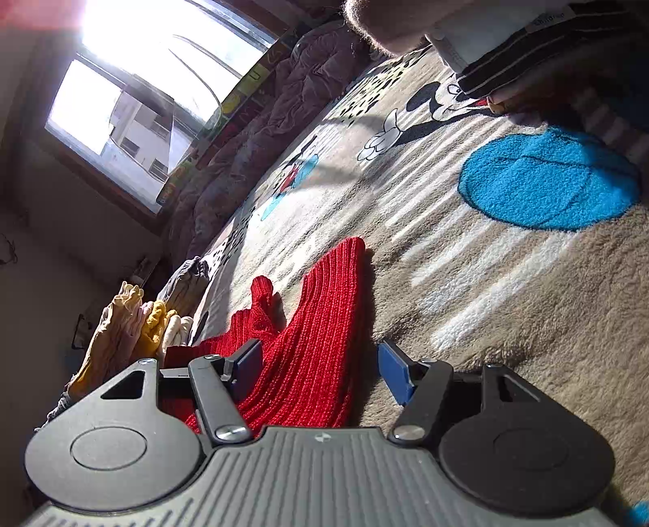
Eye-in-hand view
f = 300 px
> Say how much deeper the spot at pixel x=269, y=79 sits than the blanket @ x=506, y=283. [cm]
Approx. 123.4 centimeters
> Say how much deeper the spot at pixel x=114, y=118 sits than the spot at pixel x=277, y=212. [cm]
Approx. 87.9 centimeters
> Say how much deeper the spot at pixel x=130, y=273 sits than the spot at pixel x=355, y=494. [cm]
Approx. 194.6 centimeters
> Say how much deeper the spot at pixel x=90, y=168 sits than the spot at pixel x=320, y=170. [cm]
Approx. 104.9 centimeters
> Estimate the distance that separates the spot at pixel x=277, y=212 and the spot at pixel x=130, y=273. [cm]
Approx. 199.1 centimeters
